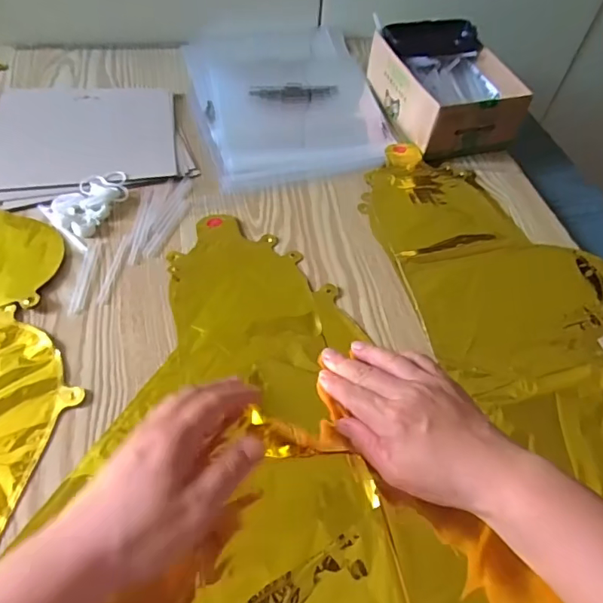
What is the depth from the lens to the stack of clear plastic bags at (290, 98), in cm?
64.1
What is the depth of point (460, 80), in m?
0.575
